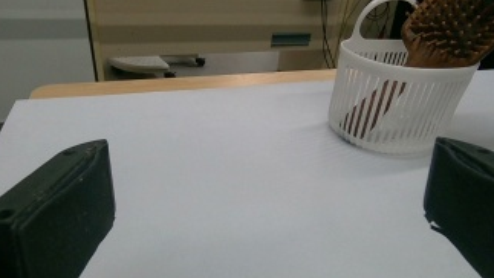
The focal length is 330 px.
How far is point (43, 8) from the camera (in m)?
1.176
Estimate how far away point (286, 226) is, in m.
0.242
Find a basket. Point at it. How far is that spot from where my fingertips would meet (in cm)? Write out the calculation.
Where the fingertips would meet: pixel (262, 153), depth ≈ 11.4 cm
Basket: pixel (395, 101), depth ≈ 30.5 cm
Ahead = object depth - fingertip depth = 30.5 - 11.4 = 19.1 cm
Right of the fingertips ≈ 13.9 cm
Down from the fingertips ≈ -3.5 cm
Distance = √(ahead² + right² + down²) = √(19.1² + 13.9² + (-3.5)²) = 23.9 cm
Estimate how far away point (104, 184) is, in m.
0.086
